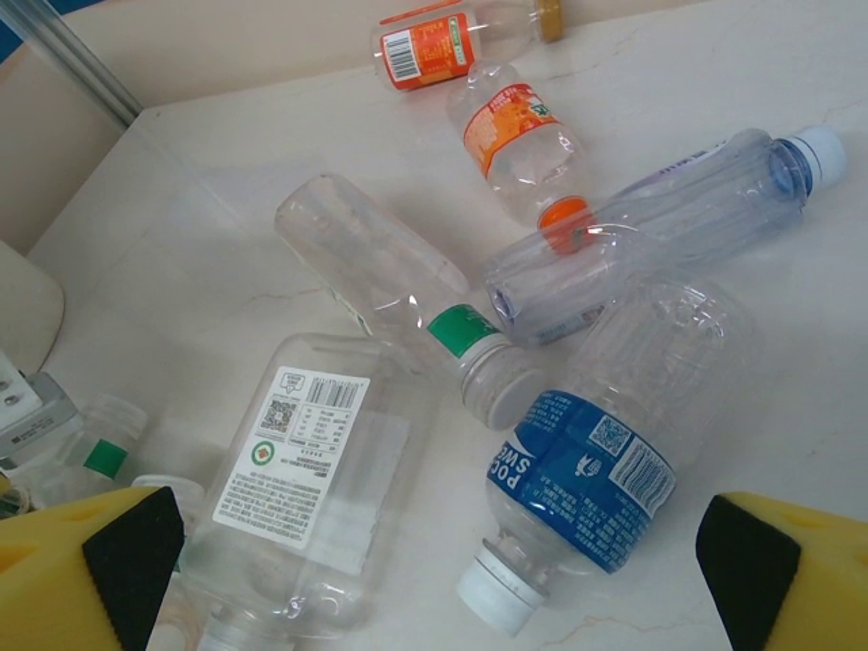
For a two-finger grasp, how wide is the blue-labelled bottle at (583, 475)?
The blue-labelled bottle at (583, 475) has a width of 6.0 cm.
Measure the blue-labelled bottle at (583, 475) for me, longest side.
Taking its longest dimension, the blue-labelled bottle at (583, 475) measures about 16.1 cm.
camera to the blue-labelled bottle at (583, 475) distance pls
Along the camera's viewing axis, the blue-labelled bottle at (583, 475) is 19.0 cm out.
